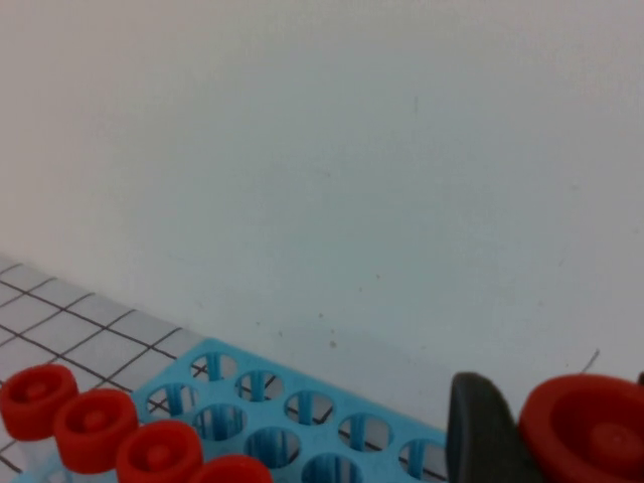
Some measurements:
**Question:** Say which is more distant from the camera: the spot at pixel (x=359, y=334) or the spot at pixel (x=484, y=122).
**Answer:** The spot at pixel (x=359, y=334).

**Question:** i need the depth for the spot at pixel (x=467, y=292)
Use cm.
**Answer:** 32.2 cm.

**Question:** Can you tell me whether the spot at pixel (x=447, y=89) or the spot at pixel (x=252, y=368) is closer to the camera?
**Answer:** The spot at pixel (x=447, y=89).

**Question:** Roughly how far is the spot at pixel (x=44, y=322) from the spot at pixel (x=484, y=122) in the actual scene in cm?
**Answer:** 36.6 cm.

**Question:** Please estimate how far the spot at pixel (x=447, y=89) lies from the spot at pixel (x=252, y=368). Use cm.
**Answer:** 18.1 cm.

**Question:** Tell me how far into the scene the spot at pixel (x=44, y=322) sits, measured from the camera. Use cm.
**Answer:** 47.7 cm.

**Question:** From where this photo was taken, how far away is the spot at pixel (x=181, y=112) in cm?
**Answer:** 38.0 cm.

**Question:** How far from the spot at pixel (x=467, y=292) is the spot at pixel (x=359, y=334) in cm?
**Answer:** 7.8 cm.

